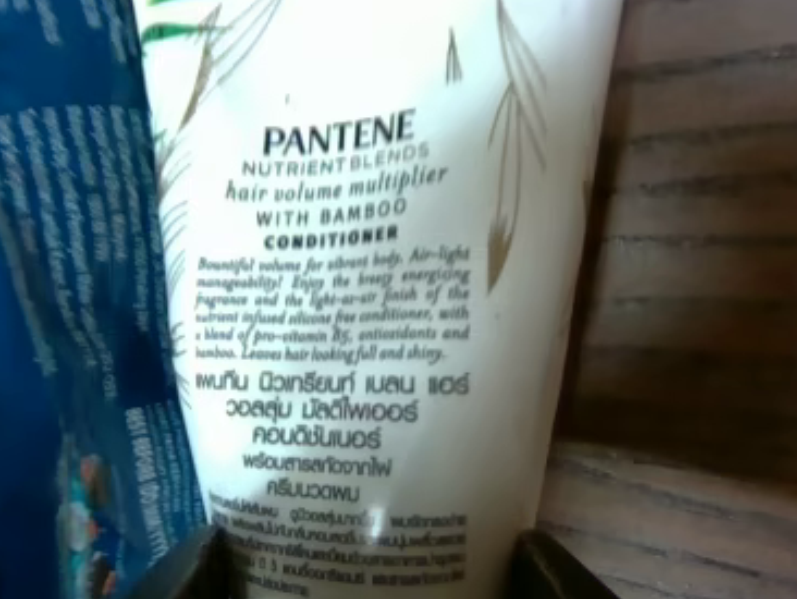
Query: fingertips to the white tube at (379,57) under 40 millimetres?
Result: no
